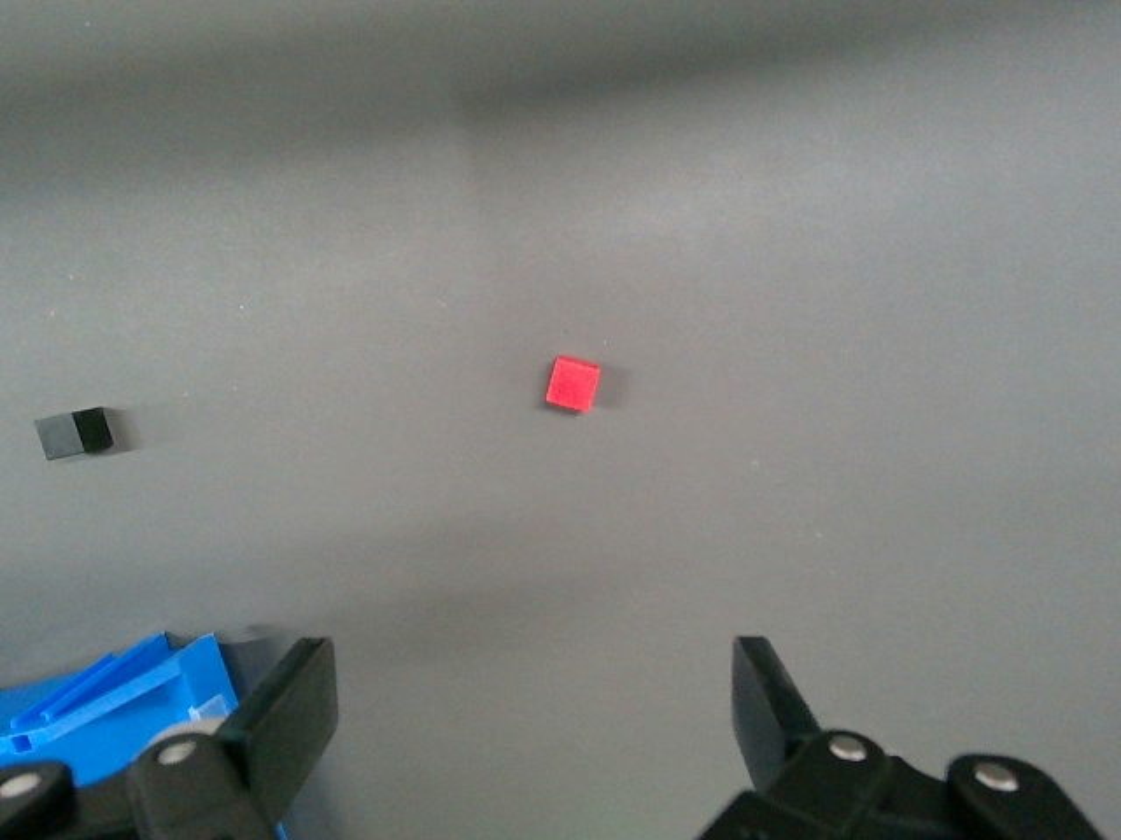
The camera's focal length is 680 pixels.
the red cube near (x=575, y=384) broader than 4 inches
no
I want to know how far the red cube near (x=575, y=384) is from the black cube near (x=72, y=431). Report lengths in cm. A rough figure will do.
about 44 centimeters
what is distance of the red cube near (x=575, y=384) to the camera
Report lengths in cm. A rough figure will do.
about 55 centimeters
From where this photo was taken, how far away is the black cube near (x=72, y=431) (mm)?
about 582 millimeters
